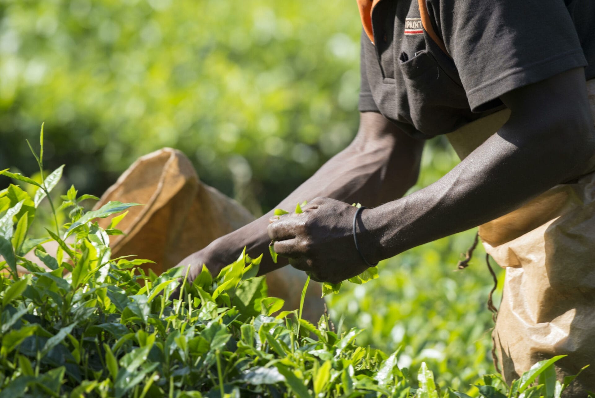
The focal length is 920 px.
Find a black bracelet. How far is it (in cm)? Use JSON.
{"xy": [356, 237], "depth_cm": 116.2}
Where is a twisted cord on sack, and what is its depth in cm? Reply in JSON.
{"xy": [490, 295], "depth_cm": 139.2}
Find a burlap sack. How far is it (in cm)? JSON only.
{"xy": [187, 223], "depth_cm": 177.0}
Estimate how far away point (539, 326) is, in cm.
126.3
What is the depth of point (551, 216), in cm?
124.9
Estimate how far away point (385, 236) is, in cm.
116.0
